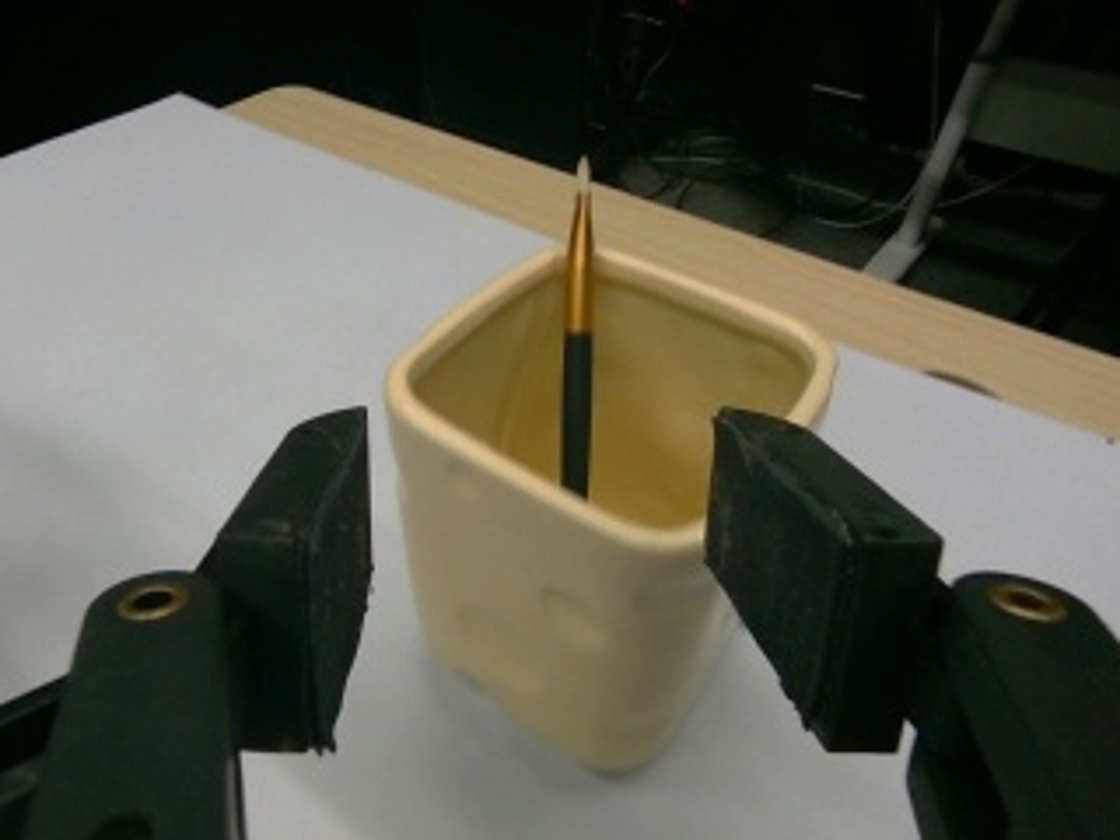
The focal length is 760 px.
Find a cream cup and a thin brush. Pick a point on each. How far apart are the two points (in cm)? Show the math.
Cream cup: pixel (603, 526), depth ≈ 13.6 cm
Thin brush: pixel (579, 334), depth ≈ 19.7 cm
Offset across the image ≈ 4.1 cm
Depth offset = 19.7 − 13.6 = 6.1 cm
Total distance = √(offset across the image² + depth offset²) = √(4.1² + 6.1²) = 7.3 cm
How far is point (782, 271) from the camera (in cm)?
42.2
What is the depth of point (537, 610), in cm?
16.3
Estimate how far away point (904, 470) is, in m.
0.285
